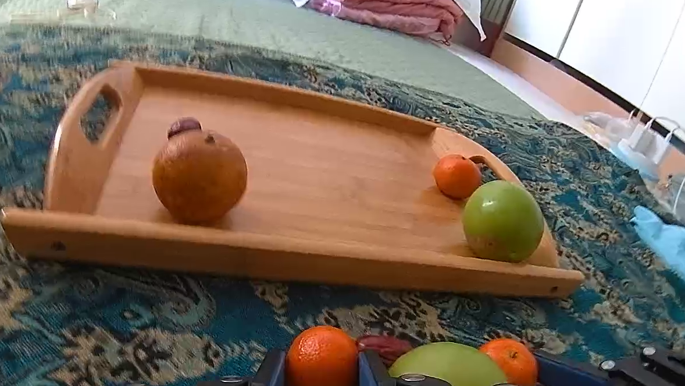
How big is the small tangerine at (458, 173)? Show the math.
Physical size ≈ 4.1 cm
Edge pixels: (456, 201), (460, 154)
Size in the image = √((460 - 456)² + (201 - 154)²) = 47 px
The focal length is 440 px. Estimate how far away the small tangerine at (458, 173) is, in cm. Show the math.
Depth = focal length · physical size / size in the image = 440 · 4.1 / 47 = 38.4 cm
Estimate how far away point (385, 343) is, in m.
0.20
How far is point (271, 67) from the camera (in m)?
0.52
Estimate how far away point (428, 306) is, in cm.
25.3
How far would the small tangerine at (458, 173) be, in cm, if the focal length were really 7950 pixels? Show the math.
Depth = focal length · physical size / size in the image = 7950 · 4.1 / 47 = 693.5 cm
